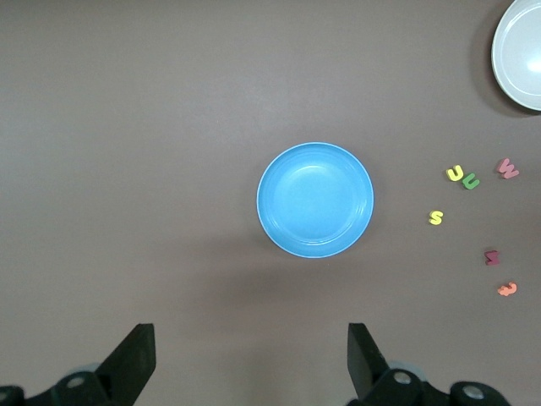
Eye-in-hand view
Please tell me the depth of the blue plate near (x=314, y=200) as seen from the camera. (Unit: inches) 22.5
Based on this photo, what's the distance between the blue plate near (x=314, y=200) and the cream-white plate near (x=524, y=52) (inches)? 16.3
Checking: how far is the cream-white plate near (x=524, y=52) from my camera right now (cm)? 52.7
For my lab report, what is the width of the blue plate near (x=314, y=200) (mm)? 198
